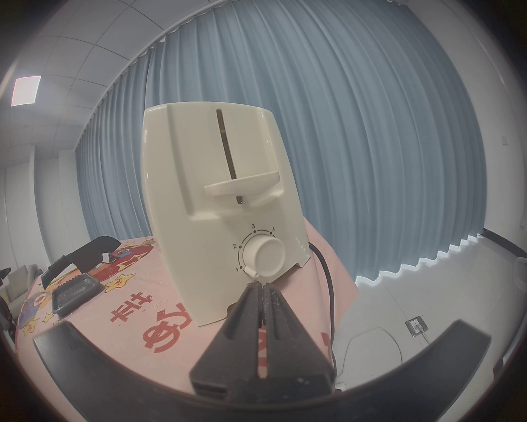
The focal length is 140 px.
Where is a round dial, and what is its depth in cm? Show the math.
Position in the image: (264, 251)
Edge pixels: (242, 256), (285, 256)
Size in the image = 285 - 242 = 43 px
Real size ≈ 3.0 cm
Depth = focal length * real size / size in the image = 140 * 3.0 / 43 = 9.8 cm
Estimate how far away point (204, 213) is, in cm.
8.3
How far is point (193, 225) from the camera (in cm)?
7.9
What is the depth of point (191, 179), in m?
0.081
